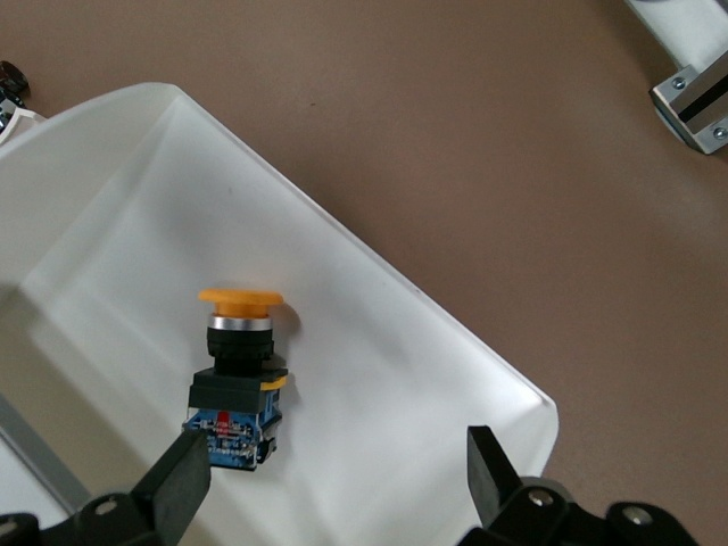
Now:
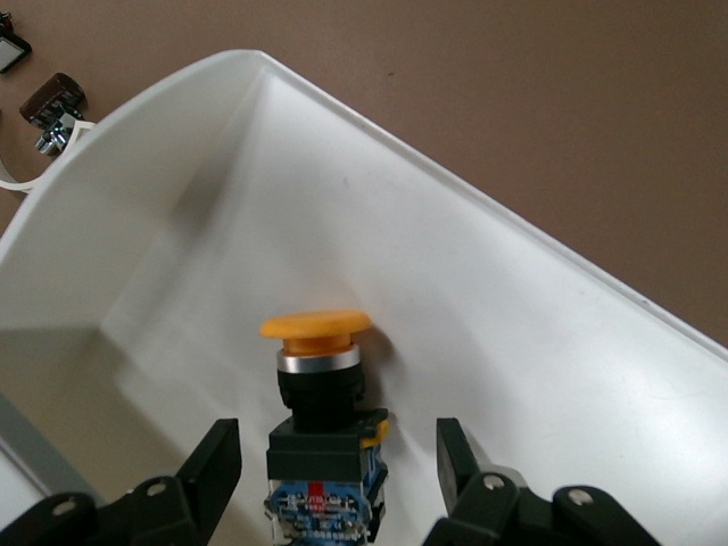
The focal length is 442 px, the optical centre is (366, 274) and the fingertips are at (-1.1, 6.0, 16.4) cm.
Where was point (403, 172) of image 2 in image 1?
[273, 188]
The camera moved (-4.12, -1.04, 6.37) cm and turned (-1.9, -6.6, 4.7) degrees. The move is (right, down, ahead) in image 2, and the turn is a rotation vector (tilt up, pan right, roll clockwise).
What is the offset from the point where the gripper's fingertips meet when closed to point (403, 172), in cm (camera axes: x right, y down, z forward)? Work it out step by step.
Match in image 1: (273, 188)
Lens distortion: small
Corrected for the turn = (273, 188) rotated by (1.9, 6.6, -4.7) degrees = (317, 180)
Disparity in x = 317 - 403 = -86 px
Pixels from centre = 317 - 366 = -49 px
Depth = (focal length * move right - pixels from centre * move ahead) / disparity = (442 * (-4.12) - (-49) * 6.37) / (-86) = (-1821.04 - (-312.13)) / (-86) = -1508.91 / (-86) = 17.5 cm
Right of the camera = (x - centre x) * depth / focal length = (403 - 366) * 17.5 / 442 = 1.5 cm
Down from the camera = (y - centre y) * depth / focal length = (172 - 274) * 17.5 / 442 = -4.0 cm
Offset = (right, down, depth) - fingertips = (1.5, -4.0, 17.5) - (-1.1, 6.0, 16.4) = (2.6, -10.0, 1.1) cm
Between the fingers? no
